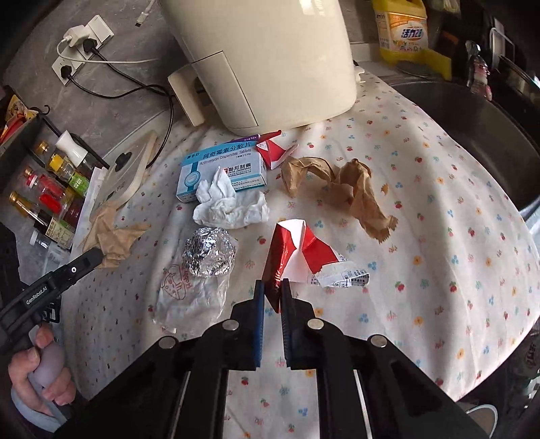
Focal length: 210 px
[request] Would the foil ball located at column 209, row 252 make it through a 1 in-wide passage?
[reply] No
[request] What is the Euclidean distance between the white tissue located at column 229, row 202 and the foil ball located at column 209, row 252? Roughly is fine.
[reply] 6 cm
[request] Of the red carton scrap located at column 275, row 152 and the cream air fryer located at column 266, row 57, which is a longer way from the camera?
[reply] The red carton scrap
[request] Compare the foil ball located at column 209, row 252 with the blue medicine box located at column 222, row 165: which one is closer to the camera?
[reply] The foil ball
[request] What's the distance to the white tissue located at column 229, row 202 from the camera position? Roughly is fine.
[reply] 20 cm
